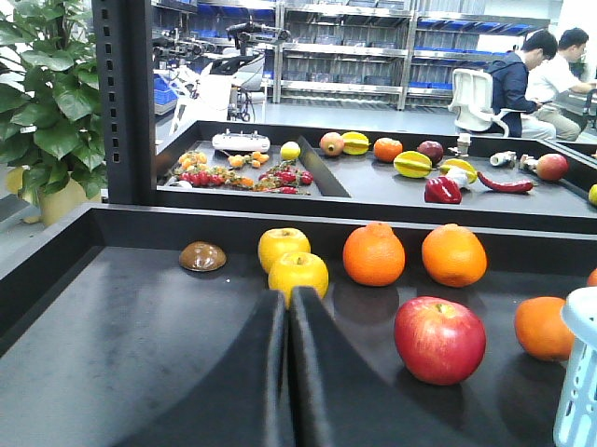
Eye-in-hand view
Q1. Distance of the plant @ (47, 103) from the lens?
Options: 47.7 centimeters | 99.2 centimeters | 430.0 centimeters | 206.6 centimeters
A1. 206.6 centimeters

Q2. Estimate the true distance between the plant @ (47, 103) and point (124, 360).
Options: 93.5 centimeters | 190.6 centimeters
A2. 190.6 centimeters

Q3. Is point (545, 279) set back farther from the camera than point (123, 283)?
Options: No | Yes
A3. Yes

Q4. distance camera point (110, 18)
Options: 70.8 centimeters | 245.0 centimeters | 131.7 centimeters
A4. 70.8 centimeters

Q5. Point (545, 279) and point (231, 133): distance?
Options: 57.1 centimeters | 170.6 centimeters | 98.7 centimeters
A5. 98.7 centimeters

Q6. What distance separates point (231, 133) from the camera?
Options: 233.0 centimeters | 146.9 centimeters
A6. 146.9 centimeters

